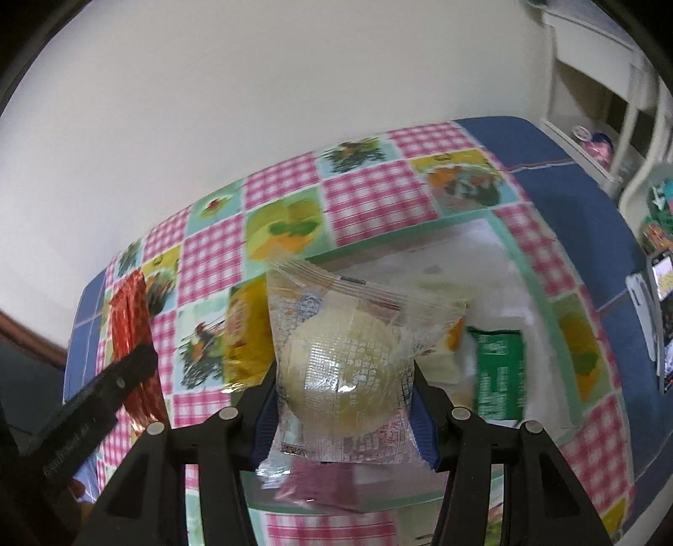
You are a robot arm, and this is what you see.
1. distance from the yellow packet at pixel x=248, y=331 to the white tray at pixel x=517, y=269? (in millimetres)
249 mm
2. What is the direct line distance between the spot at pixel x=509, y=133 and the green packet at pixel x=498, y=373? (in millimetres)
412 mm
3. I'm trying to figure out if the yellow packet at pixel x=248, y=331 or the green packet at pixel x=498, y=373 is closer to the camera. Which?
the green packet
4. How distant is the spot at pixel x=478, y=224 from the spot at pixel x=302, y=140? (in millimetres)
297 mm
